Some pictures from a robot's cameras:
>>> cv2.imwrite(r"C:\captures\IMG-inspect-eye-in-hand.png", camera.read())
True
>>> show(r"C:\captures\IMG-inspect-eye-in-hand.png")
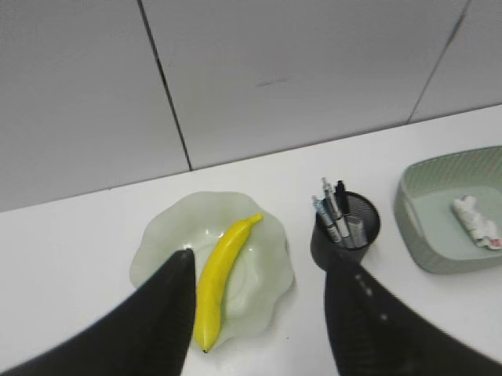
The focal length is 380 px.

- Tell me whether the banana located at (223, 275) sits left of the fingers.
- yes
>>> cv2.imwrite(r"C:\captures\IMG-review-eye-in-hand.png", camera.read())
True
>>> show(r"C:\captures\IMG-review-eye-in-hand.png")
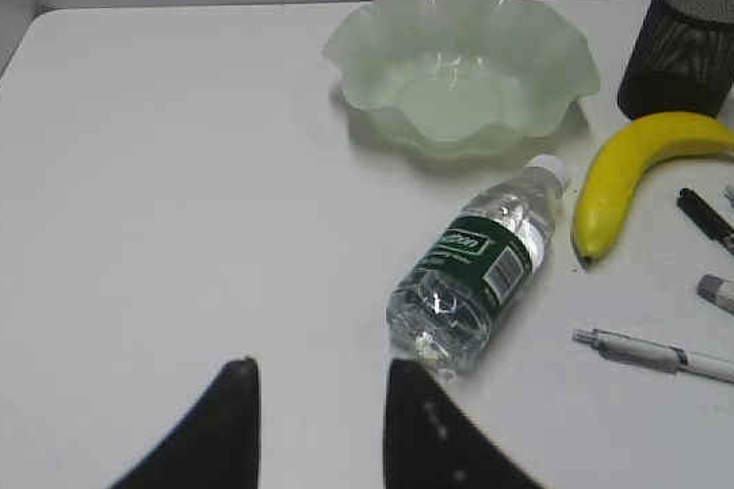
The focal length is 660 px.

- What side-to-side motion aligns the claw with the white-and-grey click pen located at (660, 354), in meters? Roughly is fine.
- 0.20 m right
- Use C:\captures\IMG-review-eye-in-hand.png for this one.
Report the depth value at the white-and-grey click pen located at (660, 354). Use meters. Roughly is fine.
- roughly 0.39 m
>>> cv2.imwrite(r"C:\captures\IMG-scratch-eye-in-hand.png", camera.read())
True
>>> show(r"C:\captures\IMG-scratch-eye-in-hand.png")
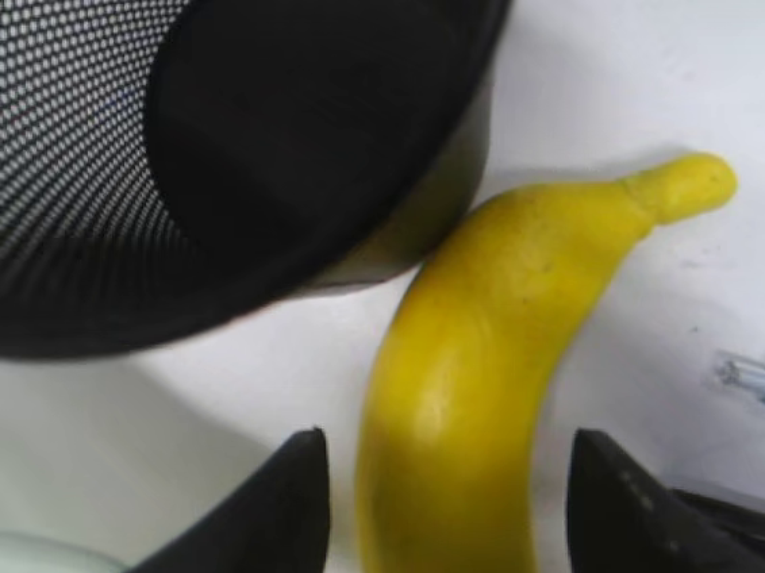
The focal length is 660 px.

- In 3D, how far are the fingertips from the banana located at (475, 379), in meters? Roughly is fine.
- roughly 0.02 m
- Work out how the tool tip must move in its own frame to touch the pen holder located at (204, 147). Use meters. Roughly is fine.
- 0.05 m left, 0.05 m up, 0.05 m forward
